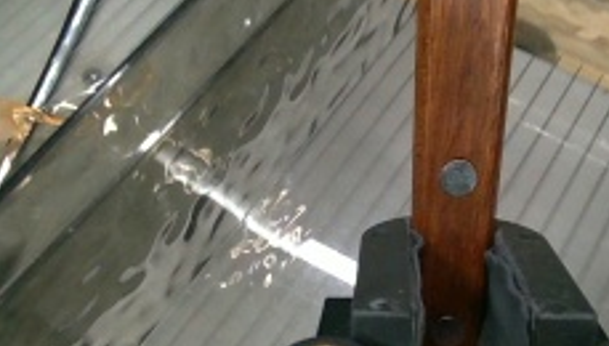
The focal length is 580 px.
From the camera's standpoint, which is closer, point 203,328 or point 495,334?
point 495,334

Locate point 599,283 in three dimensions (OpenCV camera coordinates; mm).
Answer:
(109, 41, 198)

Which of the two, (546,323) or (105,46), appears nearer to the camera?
(546,323)

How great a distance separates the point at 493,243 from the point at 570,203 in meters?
0.148

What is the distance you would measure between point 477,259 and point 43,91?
234mm

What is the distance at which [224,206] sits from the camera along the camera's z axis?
21.5 cm

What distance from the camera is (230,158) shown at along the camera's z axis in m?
0.199

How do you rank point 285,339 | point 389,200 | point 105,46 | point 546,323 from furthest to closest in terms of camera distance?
1. point 105,46
2. point 389,200
3. point 285,339
4. point 546,323

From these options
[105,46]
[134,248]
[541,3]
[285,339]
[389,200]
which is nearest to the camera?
[134,248]

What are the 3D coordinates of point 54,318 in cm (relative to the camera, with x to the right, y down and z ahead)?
(-6.6, 3.9, 16.3)

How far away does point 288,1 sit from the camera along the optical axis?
7.32 inches

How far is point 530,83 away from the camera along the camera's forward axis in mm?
245

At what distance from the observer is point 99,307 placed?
0.180 m

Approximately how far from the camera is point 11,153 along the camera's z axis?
257mm

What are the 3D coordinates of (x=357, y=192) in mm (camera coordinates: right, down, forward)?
(22, 8, 228)

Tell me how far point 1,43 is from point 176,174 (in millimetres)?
156

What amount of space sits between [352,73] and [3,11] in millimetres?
169

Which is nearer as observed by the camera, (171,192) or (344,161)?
(171,192)

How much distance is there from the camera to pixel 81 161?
0.172m

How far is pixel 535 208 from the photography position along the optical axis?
0.216 m

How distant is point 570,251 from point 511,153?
47 mm

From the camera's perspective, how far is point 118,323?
0.196m

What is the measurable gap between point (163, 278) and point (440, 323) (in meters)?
0.133
